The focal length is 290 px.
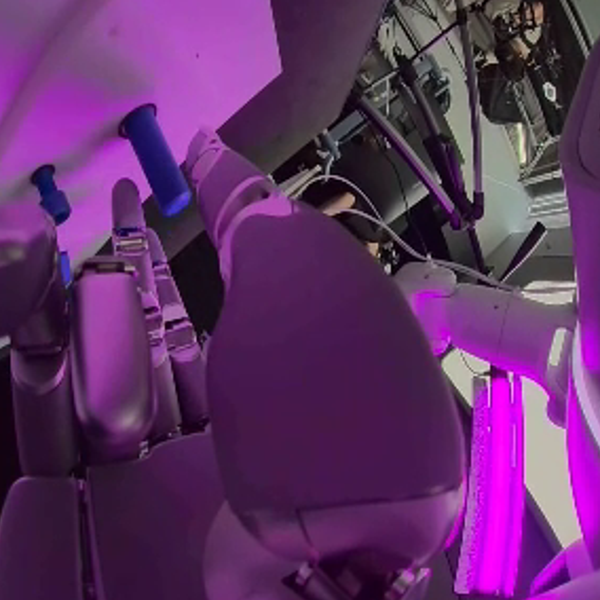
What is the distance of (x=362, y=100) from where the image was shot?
0.546 m

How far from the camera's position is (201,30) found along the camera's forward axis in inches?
3.90

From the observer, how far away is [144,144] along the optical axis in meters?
0.105

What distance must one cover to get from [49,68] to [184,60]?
2.68 inches

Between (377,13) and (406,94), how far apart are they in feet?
1.919

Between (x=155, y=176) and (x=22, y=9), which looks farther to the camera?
(x=155, y=176)

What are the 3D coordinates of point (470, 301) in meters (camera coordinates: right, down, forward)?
(0.256, 0.006, 0.397)

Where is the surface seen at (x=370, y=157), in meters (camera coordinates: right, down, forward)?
(0.398, -0.594, 1.445)

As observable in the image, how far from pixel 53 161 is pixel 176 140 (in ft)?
0.297

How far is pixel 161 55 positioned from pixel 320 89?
27.3 centimetres

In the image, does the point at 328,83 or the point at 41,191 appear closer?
the point at 41,191

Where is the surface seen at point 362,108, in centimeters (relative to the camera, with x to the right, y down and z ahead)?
(14.6, -31.9, 55.4)

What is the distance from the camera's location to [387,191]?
4.849 feet

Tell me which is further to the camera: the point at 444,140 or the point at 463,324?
the point at 444,140

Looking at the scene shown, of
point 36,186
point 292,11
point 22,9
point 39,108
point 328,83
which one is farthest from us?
point 328,83

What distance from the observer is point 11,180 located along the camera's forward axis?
0.070m

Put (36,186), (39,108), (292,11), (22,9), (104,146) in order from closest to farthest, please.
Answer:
(22,9) < (39,108) < (36,186) < (104,146) < (292,11)

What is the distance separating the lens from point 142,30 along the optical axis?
0.241 ft

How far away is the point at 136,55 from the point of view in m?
0.080

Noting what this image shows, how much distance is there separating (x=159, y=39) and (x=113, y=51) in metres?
0.022

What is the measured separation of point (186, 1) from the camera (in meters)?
0.079

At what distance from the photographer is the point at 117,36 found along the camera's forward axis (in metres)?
0.066

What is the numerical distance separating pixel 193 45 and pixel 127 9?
0.046 meters
